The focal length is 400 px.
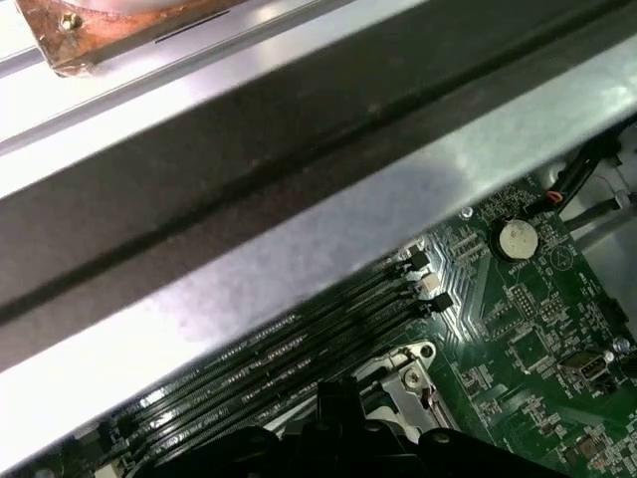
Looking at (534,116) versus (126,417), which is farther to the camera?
(126,417)

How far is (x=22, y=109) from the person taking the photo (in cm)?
19.7

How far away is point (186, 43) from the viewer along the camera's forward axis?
209 mm

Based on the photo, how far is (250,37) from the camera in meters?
0.212

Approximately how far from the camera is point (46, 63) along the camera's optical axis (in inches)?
7.95

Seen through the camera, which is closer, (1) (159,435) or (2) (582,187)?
(1) (159,435)

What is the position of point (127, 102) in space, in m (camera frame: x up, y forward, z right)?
(0.073, 0.202, -0.097)

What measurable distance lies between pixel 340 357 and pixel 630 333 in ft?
0.479

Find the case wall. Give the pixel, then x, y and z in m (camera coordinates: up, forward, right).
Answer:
(298, 249), at (-0.001, 0.033, -0.002)

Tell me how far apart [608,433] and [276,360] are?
6.38 inches

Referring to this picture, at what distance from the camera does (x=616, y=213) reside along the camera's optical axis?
219mm

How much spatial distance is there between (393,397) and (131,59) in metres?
0.212

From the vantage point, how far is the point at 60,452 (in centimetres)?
16.0

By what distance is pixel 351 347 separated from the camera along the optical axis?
178 millimetres

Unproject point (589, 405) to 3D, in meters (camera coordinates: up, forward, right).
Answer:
(-0.078, 0.187, 0.131)

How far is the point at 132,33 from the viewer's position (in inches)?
7.88

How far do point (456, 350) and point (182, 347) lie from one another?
0.176 metres
